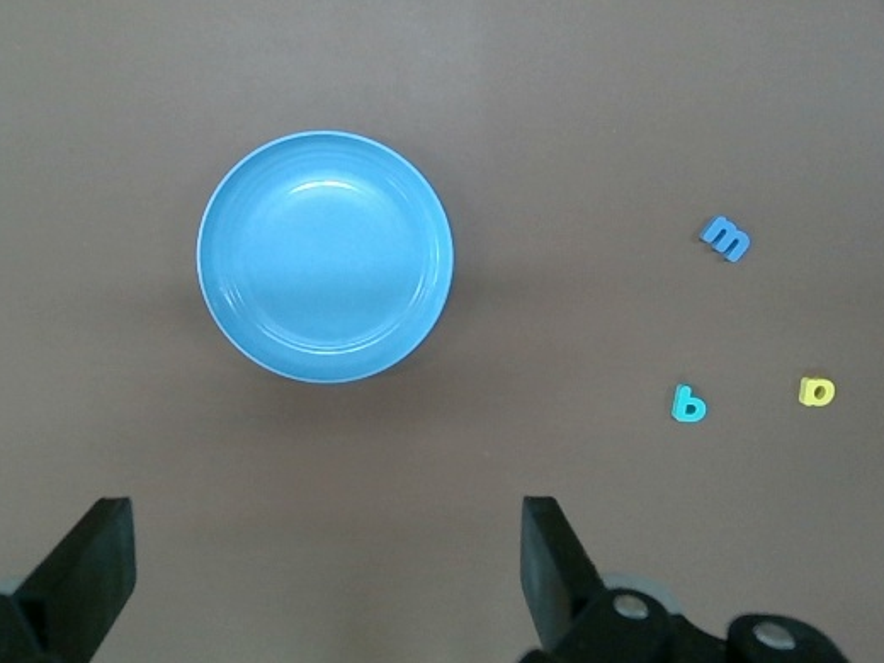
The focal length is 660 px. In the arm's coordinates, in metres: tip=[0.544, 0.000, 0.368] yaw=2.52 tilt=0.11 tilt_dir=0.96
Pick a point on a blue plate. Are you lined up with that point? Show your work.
Blue plate: pixel (325, 238)
Going straight down, the gripper lands at: (356, 248)
Offset right in the picture ≈ -0.024 m
Offset up in the picture ≈ 0.008 m
Picture right, in the arm's axes = (cos(yaw), sin(yaw)) = (cos(2.52), sin(2.52)) = (-0.813, 0.582)
Picture up, in the arm's axes = (-sin(yaw), cos(yaw)) = (-0.582, -0.813)
Move = offset right × picture right + offset up × picture up = -0.024 × (-0.813, 0.582) + 0.008 × (-0.582, -0.813) = (0.015, -0.020) m
Target = tip + move = (0.544, 0.000) + (0.015, -0.020) = (0.559, -0.020) m
Distance to move = √(0.015² + (-0.020)²) = 0.025 m
Lined up (within 0.02 m)? 0.025 ≥ 0.02, so no
